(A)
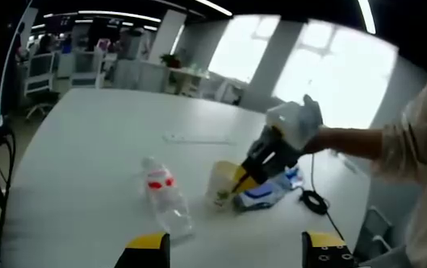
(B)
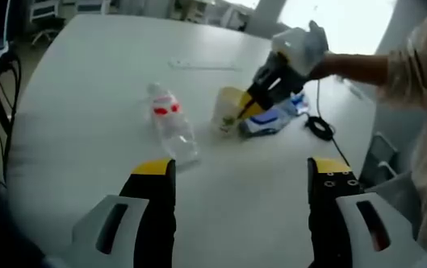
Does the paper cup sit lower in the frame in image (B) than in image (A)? No.
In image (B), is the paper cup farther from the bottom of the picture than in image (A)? Yes.
